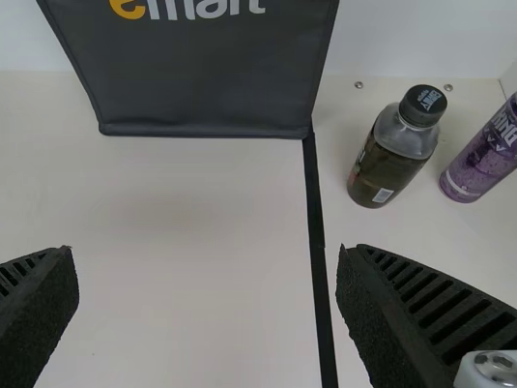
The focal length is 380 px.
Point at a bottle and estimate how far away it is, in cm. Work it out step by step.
Position in the image: (402, 139)
Endpoints: (370, 132), (426, 161)
Size in the image = √((426 - 370)² + (161 - 132)²) = 63 px
True size ≈ 6.4 cm
Distance = focal length · true size / size in the image = 380 · 6.4 / 63 = 38.6 cm
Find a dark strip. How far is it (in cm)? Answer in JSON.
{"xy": [312, 178], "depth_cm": 51.7}
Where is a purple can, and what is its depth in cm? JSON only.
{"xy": [511, 135], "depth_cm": 38.9}
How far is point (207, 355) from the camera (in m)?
0.415
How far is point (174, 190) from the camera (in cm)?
50.5
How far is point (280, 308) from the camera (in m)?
0.439
